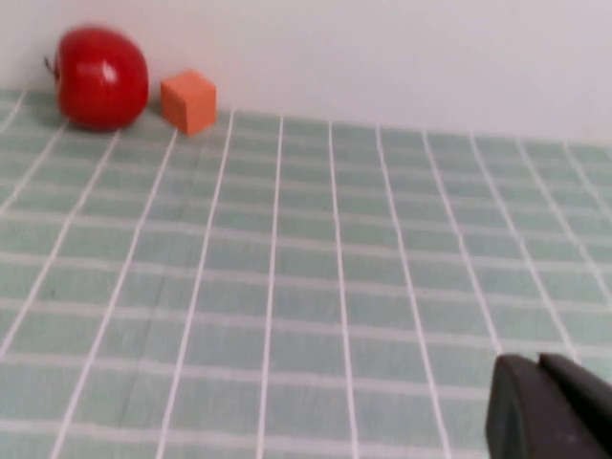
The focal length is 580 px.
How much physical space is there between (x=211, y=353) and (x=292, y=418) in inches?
2.43

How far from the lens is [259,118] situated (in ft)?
1.90

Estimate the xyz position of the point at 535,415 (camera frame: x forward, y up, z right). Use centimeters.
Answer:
(8.6, -2.7, 3.5)

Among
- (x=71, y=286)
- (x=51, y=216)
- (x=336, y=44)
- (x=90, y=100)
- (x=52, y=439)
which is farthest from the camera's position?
(x=336, y=44)

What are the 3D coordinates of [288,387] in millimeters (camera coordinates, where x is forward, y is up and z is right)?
(326, -86, -6)

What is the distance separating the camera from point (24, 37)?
1.725 feet

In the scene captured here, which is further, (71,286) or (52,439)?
(71,286)

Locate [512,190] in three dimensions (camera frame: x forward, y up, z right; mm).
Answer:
(534, 42, 196)

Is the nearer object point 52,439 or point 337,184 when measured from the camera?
point 52,439

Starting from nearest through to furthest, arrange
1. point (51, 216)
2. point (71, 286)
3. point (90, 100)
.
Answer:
point (71, 286) < point (51, 216) < point (90, 100)

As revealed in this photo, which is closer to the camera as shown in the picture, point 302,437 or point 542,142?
point 302,437

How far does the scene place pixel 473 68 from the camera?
56.7 centimetres

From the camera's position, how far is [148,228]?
419mm

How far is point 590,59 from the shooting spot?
0.57 meters

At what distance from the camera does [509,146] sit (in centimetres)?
60.3

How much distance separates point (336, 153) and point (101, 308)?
0.908ft

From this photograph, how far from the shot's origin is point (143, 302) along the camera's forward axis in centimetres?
36.1

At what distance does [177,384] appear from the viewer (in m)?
0.32

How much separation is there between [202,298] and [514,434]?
0.972 ft

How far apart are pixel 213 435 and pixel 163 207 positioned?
19.9 cm

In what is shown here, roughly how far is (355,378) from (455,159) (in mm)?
304

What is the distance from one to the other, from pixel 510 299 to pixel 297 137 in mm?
253

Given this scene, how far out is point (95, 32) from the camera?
1.575 feet
